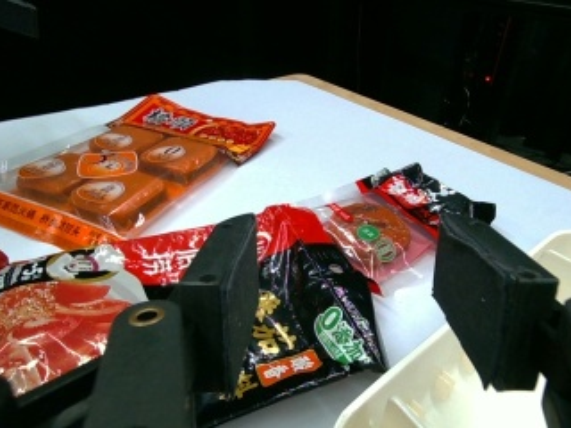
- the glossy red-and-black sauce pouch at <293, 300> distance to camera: 9.3 inches
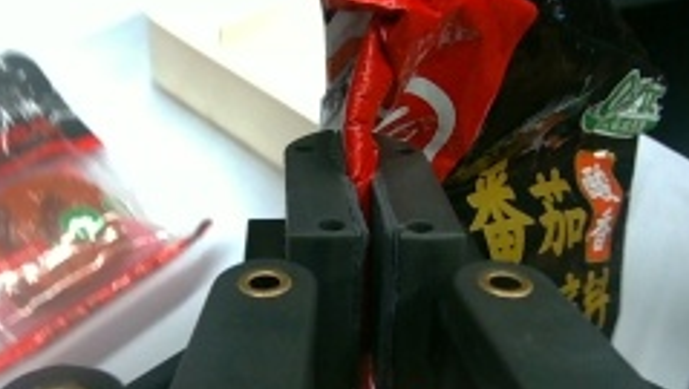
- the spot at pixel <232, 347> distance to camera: 2.6 inches
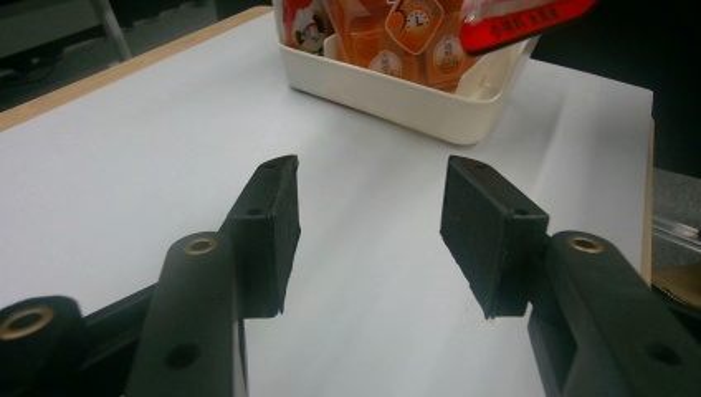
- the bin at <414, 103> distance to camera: 12.2 inches
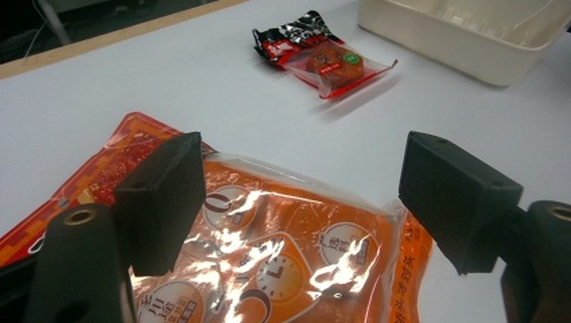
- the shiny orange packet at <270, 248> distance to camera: 6.9 inches
